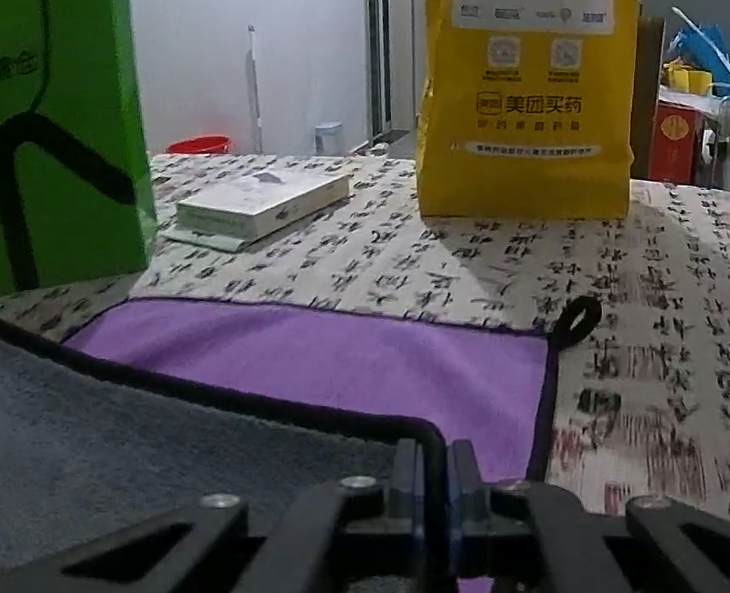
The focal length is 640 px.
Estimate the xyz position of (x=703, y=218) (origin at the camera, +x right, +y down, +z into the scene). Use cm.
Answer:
(30.0, -7.1, 50.7)

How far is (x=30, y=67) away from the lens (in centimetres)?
38.7

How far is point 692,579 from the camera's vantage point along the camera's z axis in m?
0.06

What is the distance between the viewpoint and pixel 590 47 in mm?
429

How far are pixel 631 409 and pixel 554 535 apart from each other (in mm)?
229

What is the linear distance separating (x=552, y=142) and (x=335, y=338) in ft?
0.81

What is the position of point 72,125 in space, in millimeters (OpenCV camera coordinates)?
(-213, -122, 414)

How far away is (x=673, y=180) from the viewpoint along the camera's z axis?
176.1 centimetres

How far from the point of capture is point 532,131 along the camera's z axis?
46.7 cm

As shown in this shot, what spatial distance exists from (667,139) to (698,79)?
0.56 metres

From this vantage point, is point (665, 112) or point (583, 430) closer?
point (583, 430)

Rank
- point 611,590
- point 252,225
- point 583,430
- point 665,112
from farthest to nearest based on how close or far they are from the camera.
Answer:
1. point 665,112
2. point 252,225
3. point 583,430
4. point 611,590

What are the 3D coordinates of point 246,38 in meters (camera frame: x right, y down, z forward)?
(-0.587, -1.218, 2.822)

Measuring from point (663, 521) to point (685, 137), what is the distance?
76.54 inches

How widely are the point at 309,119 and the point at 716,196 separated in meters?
2.60

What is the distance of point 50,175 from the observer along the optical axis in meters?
0.42

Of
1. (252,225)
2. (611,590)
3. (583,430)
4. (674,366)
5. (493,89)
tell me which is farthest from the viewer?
(252,225)

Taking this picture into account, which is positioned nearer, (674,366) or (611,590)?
(611,590)

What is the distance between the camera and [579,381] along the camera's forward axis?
0.30 m

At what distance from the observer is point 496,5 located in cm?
41.9

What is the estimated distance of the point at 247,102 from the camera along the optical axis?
2954 mm

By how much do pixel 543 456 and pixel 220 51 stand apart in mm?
3011

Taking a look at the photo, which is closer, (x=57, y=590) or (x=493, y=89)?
(x=57, y=590)
